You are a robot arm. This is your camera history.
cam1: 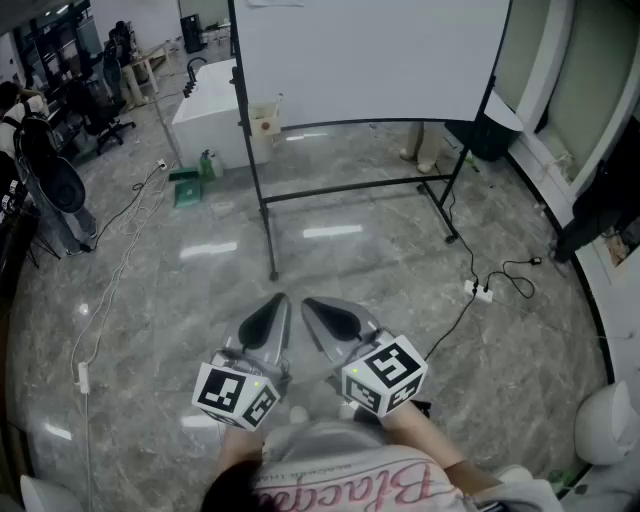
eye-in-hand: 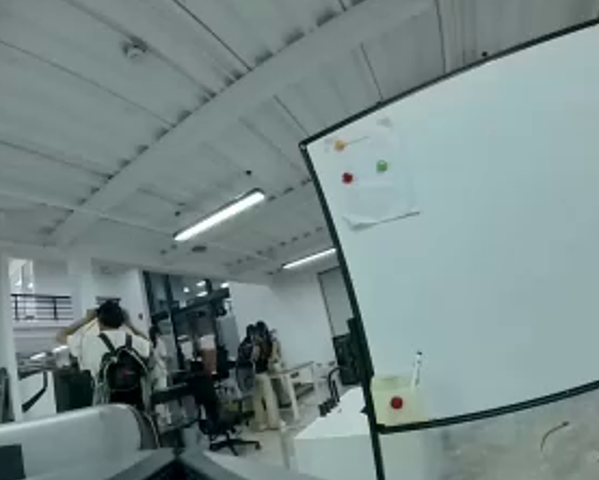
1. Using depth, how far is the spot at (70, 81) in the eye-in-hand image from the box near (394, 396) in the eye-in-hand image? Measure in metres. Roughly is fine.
2.1 m
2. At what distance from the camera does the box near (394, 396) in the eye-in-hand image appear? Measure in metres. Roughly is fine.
0.7 m
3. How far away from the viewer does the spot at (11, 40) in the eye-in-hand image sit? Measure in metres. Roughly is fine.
1.1 m
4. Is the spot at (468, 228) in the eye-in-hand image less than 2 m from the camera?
yes
